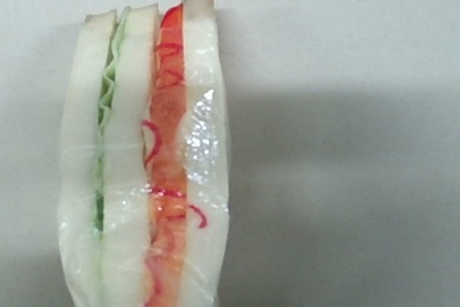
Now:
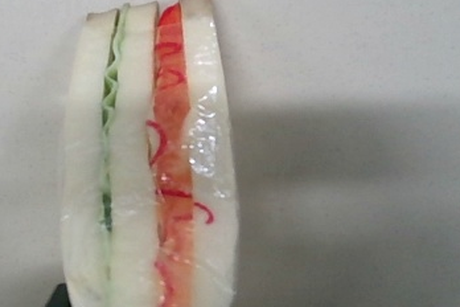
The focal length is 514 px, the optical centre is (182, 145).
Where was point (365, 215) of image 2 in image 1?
[354, 201]
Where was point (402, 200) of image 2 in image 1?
[388, 188]
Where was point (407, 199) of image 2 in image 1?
[392, 187]
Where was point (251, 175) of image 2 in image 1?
[251, 163]
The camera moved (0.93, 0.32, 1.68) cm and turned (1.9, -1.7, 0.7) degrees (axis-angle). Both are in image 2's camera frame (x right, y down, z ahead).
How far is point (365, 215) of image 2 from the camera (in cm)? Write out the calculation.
Match in image 1: (354, 201)
Lens distortion: small
Corrected for the turn = (354, 201) rotated by (-1.9, 1.7, -0.7) degrees = (373, 217)
Disparity in x = 373 - 365 = 8 px, too small to triangulate
Depth ≈ 20.7 cm
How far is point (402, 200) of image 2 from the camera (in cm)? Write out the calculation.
Match in image 1: (388, 188)
Lens distortion: small
Corrected for the turn = (388, 188) rotated by (-1.9, 1.7, -0.7) degrees = (407, 203)
Disparity in x = 407 - 402 = 5 px, too small to triangulate
Depth ≈ 20.5 cm
